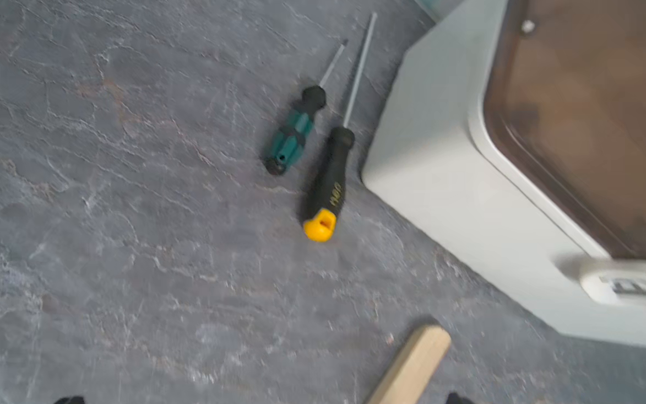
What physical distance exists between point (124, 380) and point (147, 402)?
0.021 meters

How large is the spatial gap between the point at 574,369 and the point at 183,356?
0.458m

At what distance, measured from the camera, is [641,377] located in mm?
553

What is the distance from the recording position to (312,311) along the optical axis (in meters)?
0.304

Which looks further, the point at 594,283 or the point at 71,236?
the point at 594,283

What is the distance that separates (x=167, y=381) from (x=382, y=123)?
27.5 centimetres

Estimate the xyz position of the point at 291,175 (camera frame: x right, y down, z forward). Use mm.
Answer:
(-30, -21, 317)

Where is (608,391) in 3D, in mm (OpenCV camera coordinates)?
(336, 216, 507)

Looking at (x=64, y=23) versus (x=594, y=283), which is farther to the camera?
(x=594, y=283)

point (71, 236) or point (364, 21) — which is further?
point (364, 21)

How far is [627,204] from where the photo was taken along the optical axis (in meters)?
0.251

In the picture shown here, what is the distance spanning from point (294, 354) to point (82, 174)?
7.89 inches

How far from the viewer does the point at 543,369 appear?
0.449m

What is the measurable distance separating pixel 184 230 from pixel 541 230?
10.16 inches

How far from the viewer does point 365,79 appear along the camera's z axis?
1.275 feet

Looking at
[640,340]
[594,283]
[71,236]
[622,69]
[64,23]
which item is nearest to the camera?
[622,69]

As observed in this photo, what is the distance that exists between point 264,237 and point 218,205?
44 millimetres

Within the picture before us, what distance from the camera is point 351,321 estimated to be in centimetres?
32.3

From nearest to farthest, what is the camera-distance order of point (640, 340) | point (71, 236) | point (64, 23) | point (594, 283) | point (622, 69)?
1. point (622, 69)
2. point (71, 236)
3. point (64, 23)
4. point (594, 283)
5. point (640, 340)

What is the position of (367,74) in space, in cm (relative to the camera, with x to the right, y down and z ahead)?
(4.1, -12.1, 39.1)

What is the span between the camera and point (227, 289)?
268 mm

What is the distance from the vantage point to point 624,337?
0.406 meters

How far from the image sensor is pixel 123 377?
0.714 ft
